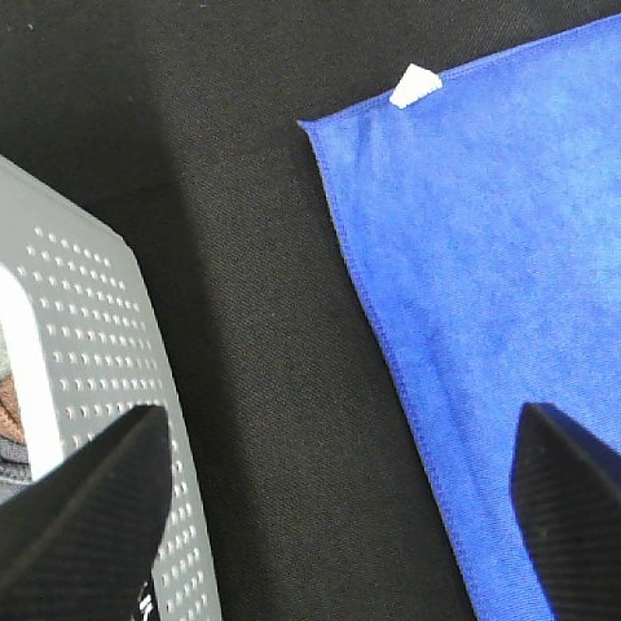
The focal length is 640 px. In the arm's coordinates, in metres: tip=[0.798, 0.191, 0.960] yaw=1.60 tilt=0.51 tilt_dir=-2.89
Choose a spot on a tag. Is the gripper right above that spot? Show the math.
Tag: at (418, 87)
Where the gripper would land: (383, 398)
Offset right in the picture ≈ 0.018 m
Offset up in the picture ≈ 0.177 m
Picture right, in the arm's axes = (cos(yaw), sin(yaw)) = (cos(1.60), sin(1.60)) = (-0.029, 1.000)
Picture up, in the arm's axes = (-sin(yaw), cos(yaw)) = (-1.000, -0.029)
Move = offset right × picture right + offset up × picture up = 0.018 × (-0.029, 1.000) + 0.177 × (-1.000, -0.029) = (-0.178, 0.013) m
Goal = tip + move = (0.798, 0.191) + (-0.178, 0.013) = (0.620, 0.204) m
Distance to move = √((-0.178)² + 0.013²) = 0.178 m
Lined up (within 0.02 m)? 0.178 ≥ 0.02, so no
